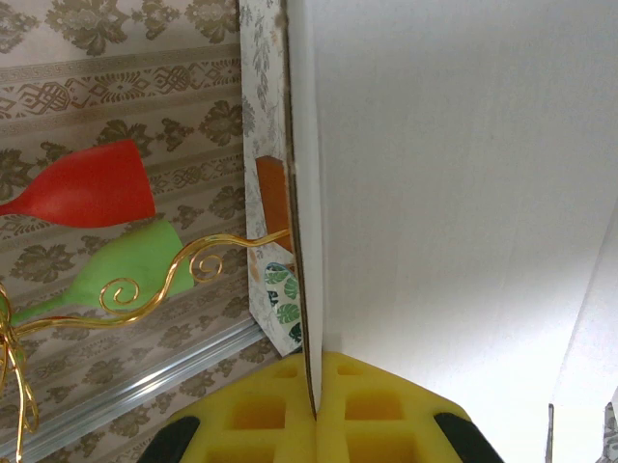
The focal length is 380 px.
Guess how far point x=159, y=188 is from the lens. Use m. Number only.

0.531

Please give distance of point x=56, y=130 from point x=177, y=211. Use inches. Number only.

7.7

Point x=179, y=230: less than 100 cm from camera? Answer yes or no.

Yes

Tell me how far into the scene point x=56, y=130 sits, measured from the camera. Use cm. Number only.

41.2

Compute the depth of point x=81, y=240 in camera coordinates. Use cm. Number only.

50.6

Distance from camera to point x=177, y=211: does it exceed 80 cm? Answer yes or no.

No

